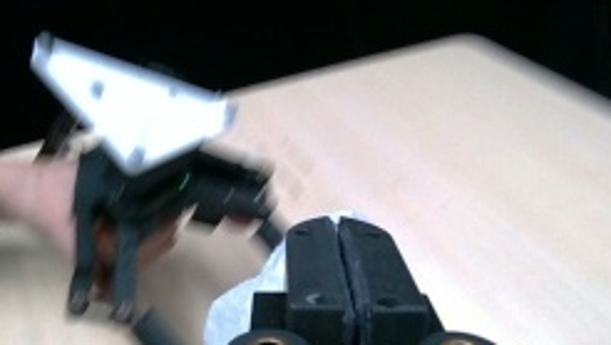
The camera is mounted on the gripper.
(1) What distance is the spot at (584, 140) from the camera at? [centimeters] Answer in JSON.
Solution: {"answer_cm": 51.5}
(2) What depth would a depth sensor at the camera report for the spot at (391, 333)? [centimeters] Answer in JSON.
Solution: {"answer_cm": 7.1}
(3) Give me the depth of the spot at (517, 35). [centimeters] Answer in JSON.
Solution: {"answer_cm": 144.3}
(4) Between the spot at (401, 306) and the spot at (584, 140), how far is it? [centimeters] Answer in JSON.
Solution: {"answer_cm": 50.9}
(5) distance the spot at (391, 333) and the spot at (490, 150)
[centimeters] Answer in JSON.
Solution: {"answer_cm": 46.3}
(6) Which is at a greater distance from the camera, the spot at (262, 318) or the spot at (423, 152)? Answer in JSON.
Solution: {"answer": "spot at (423, 152)"}
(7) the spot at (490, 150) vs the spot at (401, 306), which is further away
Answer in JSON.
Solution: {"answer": "spot at (490, 150)"}
